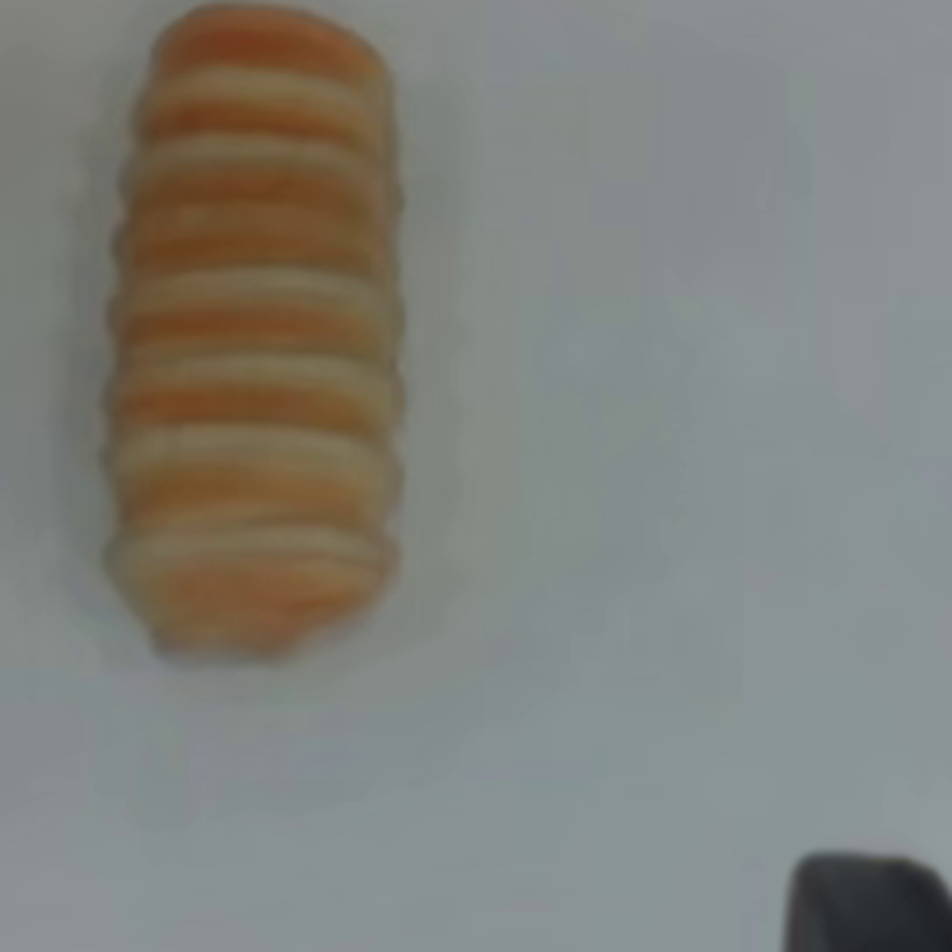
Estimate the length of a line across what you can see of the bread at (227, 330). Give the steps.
True span ≈ 6.3 cm
Endpoints: (110, 330), (404, 330)
Span in pixels = 404 − 110 = 294 px
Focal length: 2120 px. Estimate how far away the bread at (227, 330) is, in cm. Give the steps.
Distance = focal length × true span ÷ span in pixels = 2120 × 6.3 ÷ 294 = 45.4 cm
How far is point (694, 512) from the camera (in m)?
0.479
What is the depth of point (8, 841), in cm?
44.6
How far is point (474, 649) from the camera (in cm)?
46.6
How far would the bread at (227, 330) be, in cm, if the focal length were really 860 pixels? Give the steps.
Distance = focal length × true span ÷ span in pixels = 860 × 6.3 ÷ 294 = 18.4 cm
